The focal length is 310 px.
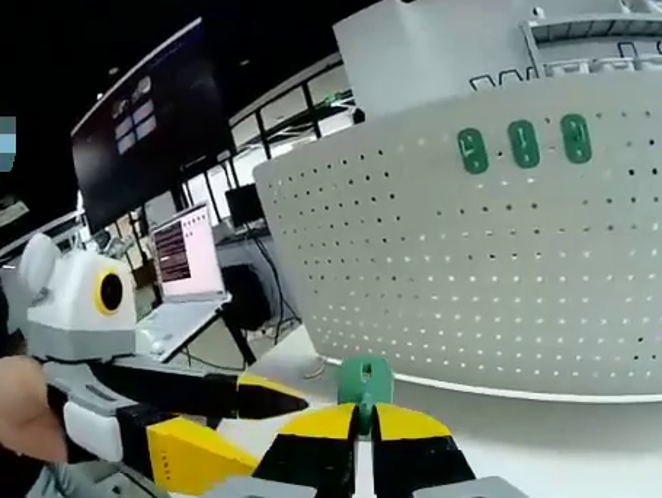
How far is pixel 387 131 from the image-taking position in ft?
1.025

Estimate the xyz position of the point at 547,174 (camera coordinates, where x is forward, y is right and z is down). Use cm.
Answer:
(22.2, 19.3, -7.0)

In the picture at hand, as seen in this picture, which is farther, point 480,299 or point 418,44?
point 418,44

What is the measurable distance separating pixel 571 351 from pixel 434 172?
25.7 centimetres

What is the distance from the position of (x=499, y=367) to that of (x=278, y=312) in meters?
2.677

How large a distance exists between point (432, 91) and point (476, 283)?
2565 millimetres

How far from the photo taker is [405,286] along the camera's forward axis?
0.376 metres

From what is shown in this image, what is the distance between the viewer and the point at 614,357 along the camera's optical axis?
217mm

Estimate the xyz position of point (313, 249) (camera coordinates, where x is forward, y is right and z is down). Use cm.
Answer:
(45.9, -2.6, 0.1)

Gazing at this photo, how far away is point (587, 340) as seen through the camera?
0.239 metres

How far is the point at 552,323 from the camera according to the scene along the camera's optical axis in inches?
10.39

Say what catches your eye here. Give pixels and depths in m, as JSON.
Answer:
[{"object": "laptop", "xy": [189, 267], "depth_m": 0.779}, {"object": "white pegboard mounting plate", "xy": [531, 252], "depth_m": 0.258}, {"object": "green hook assembly", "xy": [364, 379], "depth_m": 0.126}, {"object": "dark wall screen", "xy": [146, 121], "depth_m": 0.591}]

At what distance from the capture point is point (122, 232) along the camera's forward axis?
4.059 meters

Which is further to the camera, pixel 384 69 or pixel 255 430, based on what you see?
pixel 384 69

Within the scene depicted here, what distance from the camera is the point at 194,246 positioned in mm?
758

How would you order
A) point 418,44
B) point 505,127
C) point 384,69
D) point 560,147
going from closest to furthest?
1. point 560,147
2. point 505,127
3. point 418,44
4. point 384,69

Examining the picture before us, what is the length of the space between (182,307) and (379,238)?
25.47 inches

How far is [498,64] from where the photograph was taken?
197.3cm
